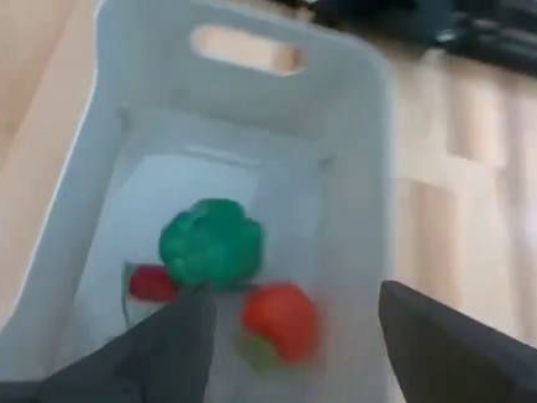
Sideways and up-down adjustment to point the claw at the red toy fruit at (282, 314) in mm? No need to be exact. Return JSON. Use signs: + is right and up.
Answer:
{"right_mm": -4, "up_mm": -46}
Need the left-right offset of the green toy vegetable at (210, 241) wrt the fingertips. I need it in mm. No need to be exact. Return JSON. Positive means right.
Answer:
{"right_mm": -36}
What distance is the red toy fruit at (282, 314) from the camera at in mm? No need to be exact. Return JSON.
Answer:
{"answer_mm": 180}
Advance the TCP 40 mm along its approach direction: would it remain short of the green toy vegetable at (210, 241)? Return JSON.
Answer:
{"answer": true}
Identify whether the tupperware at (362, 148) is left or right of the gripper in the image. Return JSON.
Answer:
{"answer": "right"}
